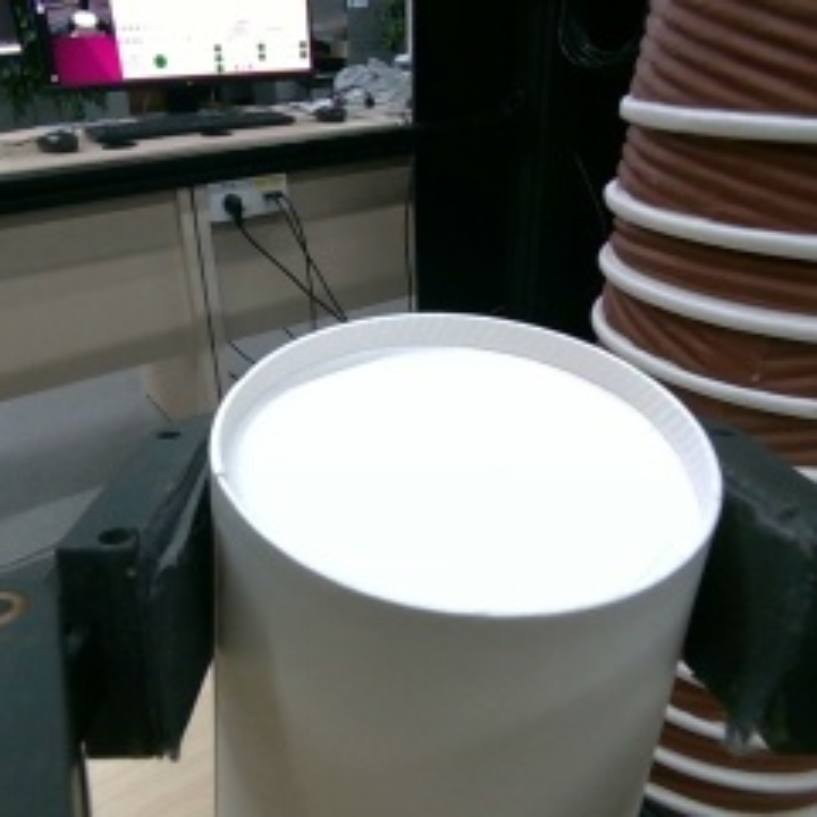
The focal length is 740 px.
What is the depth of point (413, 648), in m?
0.065
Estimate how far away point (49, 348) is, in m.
1.396
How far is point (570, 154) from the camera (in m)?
1.205
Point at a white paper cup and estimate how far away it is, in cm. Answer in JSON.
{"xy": [471, 485], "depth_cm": 8.2}
